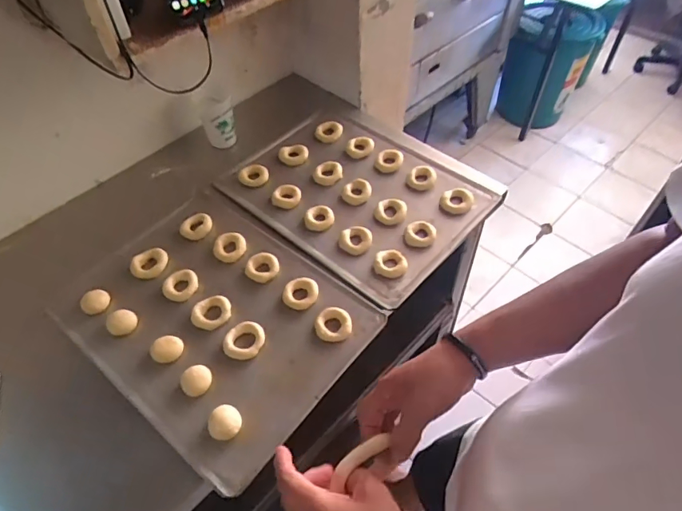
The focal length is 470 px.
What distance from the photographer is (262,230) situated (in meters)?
0.837

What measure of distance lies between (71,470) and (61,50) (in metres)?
0.613

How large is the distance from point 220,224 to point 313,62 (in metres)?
0.501

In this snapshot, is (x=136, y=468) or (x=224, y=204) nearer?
(x=136, y=468)

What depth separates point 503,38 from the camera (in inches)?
90.78

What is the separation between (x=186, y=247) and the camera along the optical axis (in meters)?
0.834

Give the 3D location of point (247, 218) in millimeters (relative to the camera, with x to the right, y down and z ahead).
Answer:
(-168, -67, 854)

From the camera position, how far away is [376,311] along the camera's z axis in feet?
2.396

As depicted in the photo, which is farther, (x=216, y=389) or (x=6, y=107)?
(x=6, y=107)

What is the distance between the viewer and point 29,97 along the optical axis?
772mm

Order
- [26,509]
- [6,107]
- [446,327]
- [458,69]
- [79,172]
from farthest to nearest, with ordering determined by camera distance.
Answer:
[458,69], [446,327], [79,172], [6,107], [26,509]

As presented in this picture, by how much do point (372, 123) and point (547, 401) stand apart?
0.763m

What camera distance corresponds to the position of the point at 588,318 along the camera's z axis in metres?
0.458

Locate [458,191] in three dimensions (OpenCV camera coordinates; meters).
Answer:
(0.217, -0.119, 0.870)

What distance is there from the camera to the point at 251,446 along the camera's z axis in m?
0.614

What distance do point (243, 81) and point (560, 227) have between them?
5.613ft

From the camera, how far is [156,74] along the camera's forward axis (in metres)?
0.791

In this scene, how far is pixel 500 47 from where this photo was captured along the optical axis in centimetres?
236.6

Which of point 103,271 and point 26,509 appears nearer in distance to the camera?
point 26,509

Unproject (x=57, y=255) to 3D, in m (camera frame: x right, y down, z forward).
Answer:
(-0.527, 0.001, 0.879)

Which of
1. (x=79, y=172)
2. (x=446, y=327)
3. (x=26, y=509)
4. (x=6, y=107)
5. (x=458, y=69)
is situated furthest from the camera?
(x=458, y=69)

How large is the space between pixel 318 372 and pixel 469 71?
6.408ft

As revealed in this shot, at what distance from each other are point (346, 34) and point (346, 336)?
2.123ft
